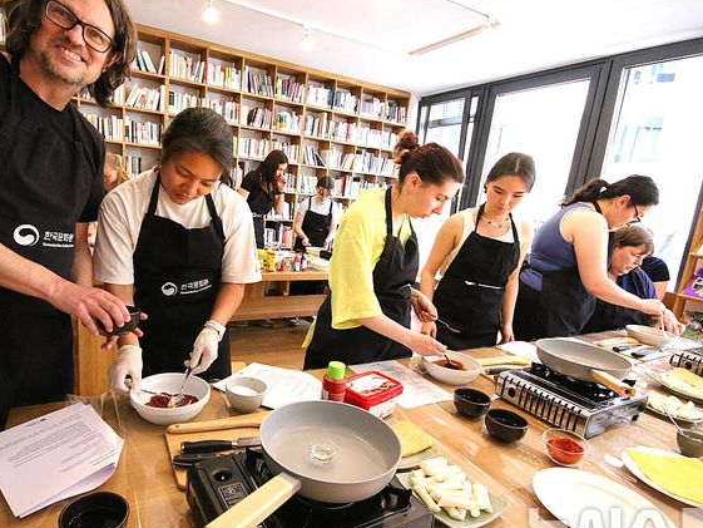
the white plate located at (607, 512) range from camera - 901 mm
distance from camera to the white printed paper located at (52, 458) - 894 mm
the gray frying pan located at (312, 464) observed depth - 780 mm
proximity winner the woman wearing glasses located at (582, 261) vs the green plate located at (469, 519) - The green plate
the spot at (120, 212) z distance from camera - 1329 mm
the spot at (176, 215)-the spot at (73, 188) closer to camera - The spot at (73, 188)
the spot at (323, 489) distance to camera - 684 mm
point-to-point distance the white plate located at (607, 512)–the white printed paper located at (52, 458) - 988 mm
